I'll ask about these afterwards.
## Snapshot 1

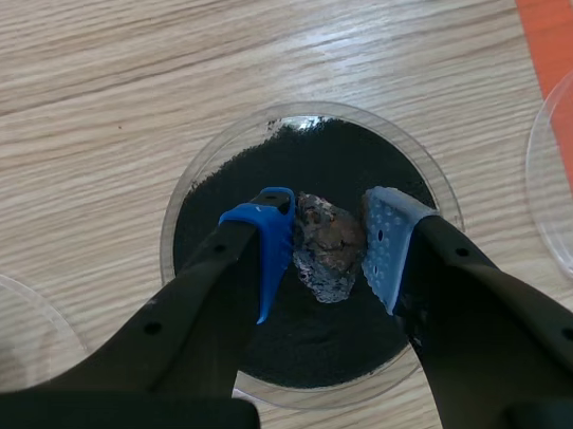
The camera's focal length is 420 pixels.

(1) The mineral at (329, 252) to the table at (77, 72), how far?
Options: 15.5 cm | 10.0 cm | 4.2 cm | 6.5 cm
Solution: 10.0 cm
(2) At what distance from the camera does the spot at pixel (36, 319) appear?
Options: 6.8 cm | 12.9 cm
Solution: 12.9 cm
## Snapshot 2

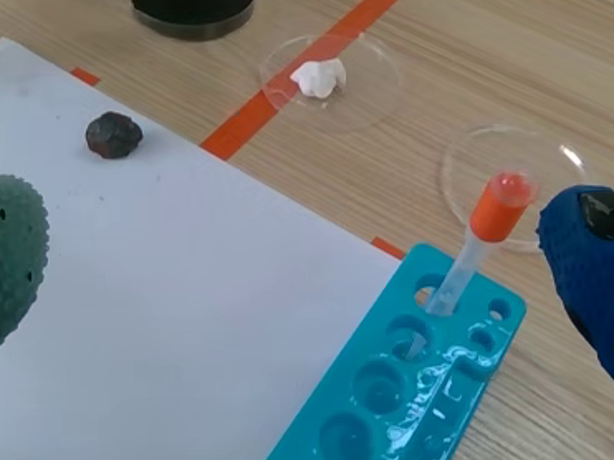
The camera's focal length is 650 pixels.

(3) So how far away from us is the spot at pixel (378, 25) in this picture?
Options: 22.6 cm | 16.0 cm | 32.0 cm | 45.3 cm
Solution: 45.3 cm
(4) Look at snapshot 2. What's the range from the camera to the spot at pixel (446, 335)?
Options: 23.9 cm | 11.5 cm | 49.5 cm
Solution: 23.9 cm
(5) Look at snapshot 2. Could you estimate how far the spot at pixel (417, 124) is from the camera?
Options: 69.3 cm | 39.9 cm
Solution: 39.9 cm
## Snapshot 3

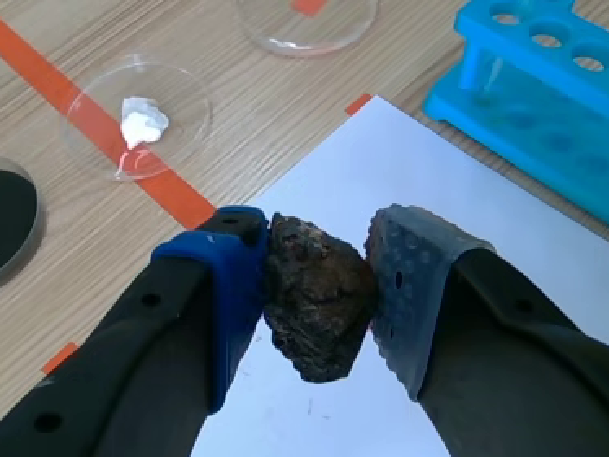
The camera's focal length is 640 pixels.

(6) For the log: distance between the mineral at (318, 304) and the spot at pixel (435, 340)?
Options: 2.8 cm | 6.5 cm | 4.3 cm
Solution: 2.8 cm
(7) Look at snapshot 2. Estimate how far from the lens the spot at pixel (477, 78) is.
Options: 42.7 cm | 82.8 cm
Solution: 42.7 cm
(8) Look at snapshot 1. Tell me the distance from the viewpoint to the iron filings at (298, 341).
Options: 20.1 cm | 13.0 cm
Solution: 13.0 cm
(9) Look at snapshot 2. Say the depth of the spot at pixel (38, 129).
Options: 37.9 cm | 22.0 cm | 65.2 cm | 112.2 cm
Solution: 37.9 cm
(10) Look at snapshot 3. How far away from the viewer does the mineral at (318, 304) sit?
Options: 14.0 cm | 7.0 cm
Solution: 14.0 cm
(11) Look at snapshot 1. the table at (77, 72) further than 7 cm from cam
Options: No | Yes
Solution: Yes
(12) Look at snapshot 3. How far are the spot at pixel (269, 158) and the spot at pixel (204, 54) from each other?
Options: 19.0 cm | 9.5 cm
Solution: 9.5 cm
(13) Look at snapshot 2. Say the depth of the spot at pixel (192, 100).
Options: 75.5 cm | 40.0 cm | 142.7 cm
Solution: 40.0 cm
